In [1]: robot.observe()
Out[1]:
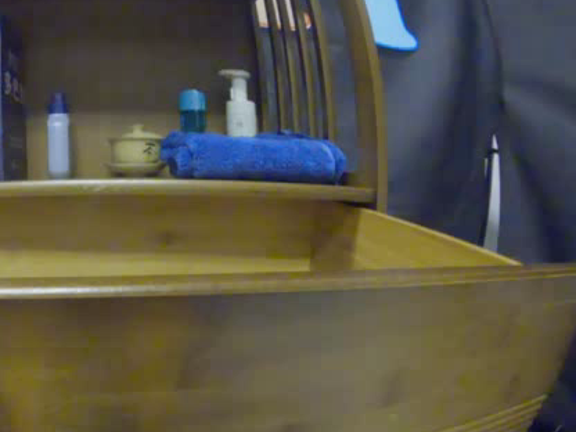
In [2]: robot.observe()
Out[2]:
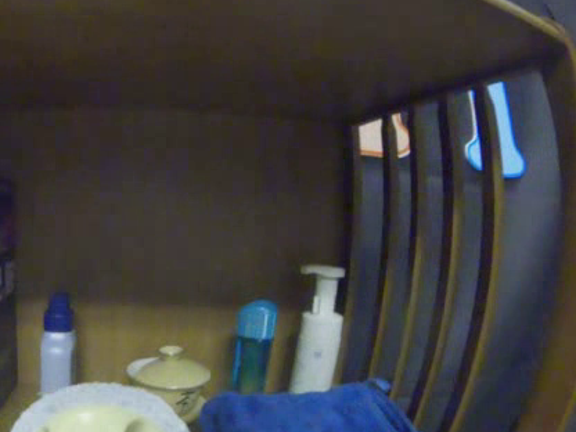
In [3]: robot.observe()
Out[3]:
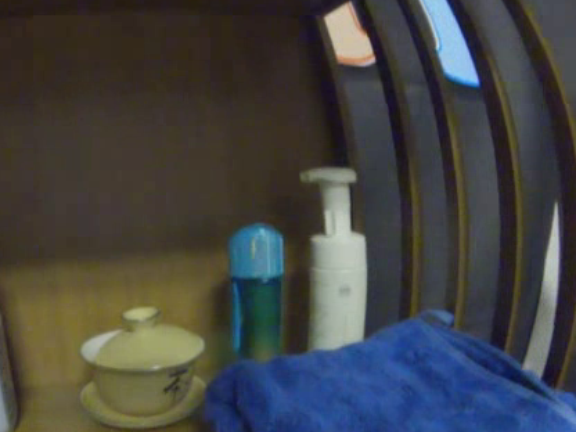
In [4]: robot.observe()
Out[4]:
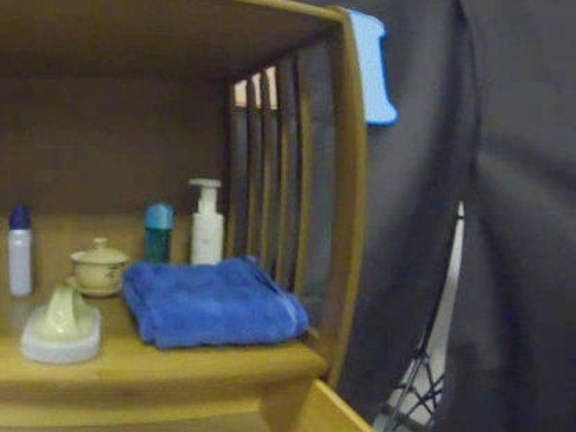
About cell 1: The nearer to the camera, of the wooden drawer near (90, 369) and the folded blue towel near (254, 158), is the wooden drawer.
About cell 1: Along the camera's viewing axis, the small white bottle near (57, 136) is 55.7 centimeters out.
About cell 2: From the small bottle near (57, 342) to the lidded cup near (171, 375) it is 11.2 centimeters.
